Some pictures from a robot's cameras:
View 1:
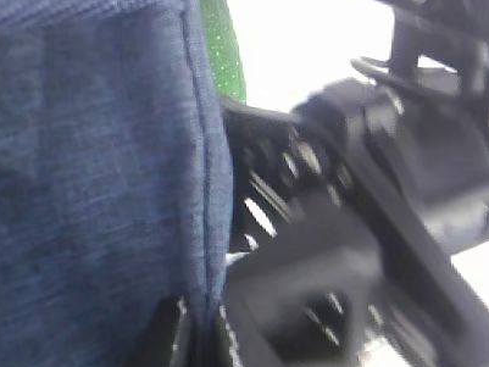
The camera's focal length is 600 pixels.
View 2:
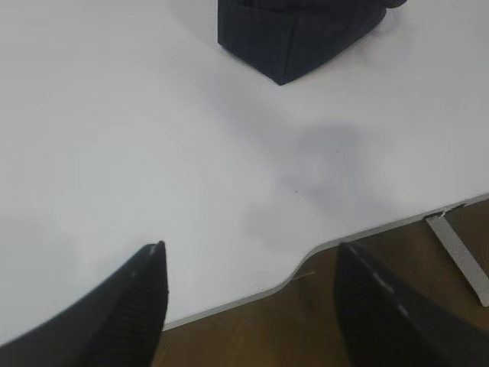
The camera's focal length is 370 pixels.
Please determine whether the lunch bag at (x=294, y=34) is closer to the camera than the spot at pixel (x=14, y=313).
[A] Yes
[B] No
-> B
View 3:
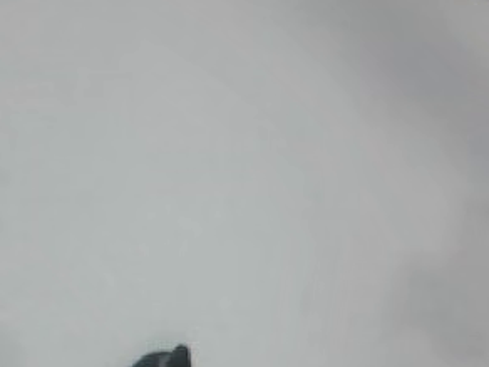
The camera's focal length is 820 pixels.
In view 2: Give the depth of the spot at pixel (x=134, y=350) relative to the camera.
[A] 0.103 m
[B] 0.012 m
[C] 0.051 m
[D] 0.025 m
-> A
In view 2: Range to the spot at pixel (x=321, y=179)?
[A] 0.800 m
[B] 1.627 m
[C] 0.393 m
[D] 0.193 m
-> C
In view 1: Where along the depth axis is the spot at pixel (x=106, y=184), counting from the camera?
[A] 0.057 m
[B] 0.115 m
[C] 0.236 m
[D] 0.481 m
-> B
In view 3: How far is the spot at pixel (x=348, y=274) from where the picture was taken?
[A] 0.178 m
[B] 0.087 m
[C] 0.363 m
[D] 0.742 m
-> C
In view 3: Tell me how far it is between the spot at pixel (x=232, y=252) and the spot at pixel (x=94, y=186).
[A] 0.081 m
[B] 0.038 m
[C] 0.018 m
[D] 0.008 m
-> A
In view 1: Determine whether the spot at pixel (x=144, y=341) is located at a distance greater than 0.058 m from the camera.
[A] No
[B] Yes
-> B
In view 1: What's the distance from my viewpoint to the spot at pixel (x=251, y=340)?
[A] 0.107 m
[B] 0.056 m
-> A
